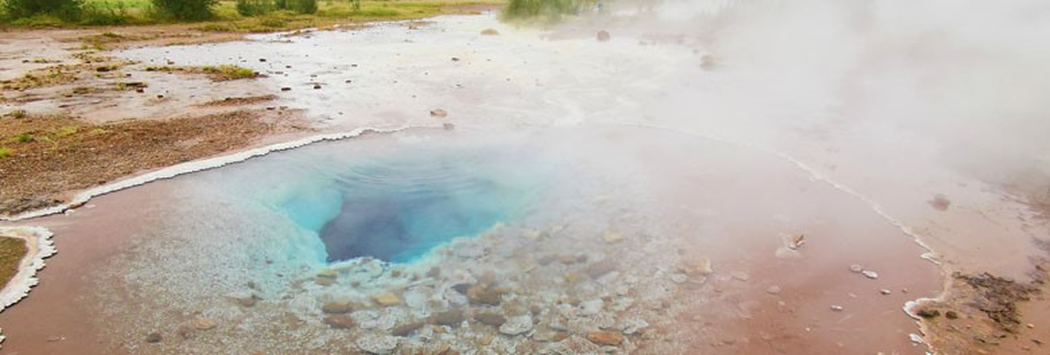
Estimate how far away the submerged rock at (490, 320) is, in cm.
468.4
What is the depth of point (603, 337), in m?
4.521
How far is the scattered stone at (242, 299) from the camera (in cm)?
482.8
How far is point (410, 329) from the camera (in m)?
4.535
